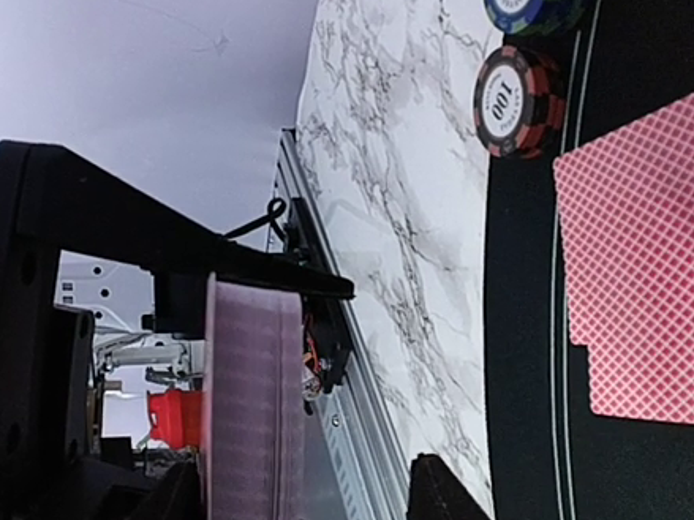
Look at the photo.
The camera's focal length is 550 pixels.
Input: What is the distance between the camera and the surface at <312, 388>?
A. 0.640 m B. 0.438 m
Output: B
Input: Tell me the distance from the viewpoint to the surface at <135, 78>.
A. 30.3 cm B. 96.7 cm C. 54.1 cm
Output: C
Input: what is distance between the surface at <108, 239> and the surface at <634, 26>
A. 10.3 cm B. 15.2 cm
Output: B
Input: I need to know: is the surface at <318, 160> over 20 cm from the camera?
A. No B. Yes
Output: B
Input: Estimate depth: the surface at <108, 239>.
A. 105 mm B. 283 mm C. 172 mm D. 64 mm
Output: A
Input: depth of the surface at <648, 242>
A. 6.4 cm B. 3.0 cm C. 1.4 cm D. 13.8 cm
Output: D
